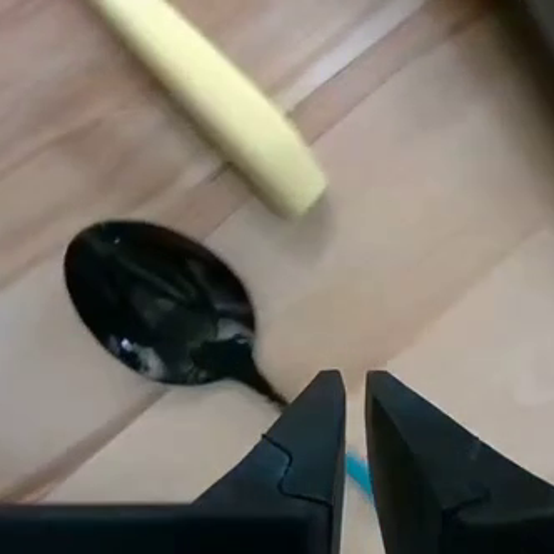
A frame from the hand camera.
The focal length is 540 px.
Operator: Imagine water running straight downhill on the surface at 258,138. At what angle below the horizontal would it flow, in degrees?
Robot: 7
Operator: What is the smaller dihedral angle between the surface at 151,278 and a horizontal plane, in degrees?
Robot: 13
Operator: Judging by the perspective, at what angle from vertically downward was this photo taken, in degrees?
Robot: 16
